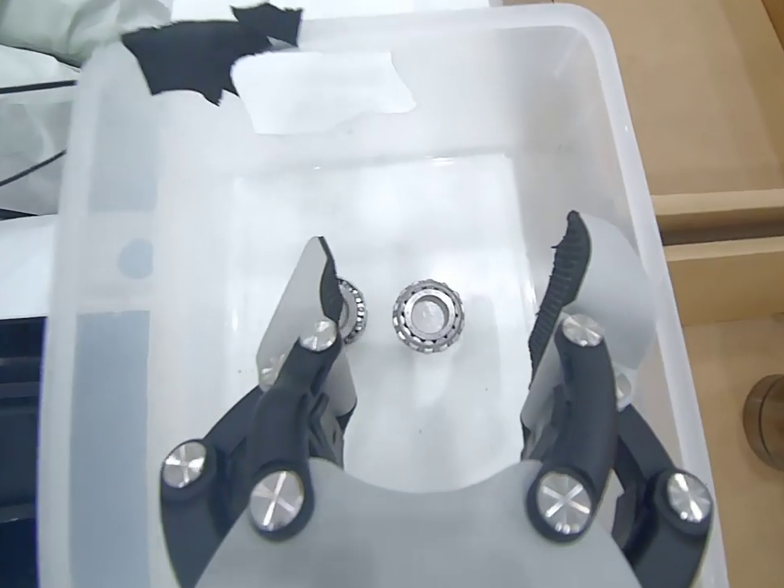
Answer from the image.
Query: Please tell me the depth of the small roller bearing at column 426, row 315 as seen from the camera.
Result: The small roller bearing at column 426, row 315 sits about 19.8 cm away.
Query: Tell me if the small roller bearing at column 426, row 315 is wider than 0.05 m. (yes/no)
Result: no
